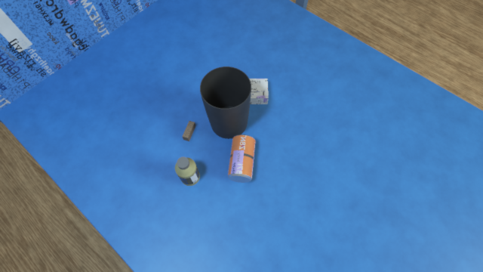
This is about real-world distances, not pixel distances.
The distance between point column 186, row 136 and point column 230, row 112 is 19.7cm.
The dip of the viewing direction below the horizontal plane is 64 degrees.
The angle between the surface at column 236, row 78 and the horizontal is 88 degrees.
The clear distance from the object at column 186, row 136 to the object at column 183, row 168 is 8.3cm.
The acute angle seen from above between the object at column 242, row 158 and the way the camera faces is 7 degrees.
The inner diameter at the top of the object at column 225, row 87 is 12.7cm.
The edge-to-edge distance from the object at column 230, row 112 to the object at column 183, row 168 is 11.6cm.
